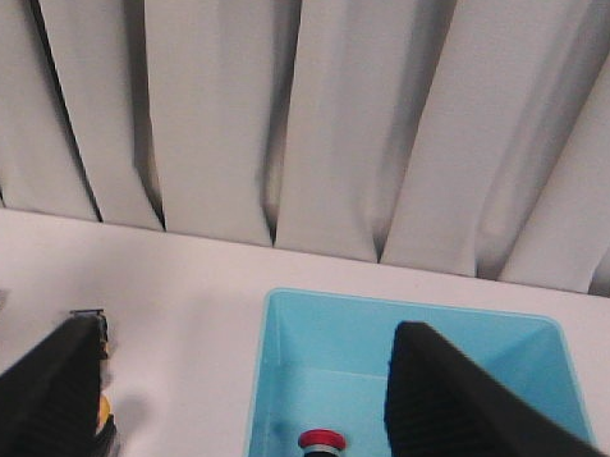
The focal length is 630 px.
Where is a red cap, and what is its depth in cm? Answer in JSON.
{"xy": [319, 435], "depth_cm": 50.3}
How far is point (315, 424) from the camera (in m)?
0.552
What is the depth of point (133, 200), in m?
0.693
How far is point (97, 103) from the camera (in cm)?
58.2
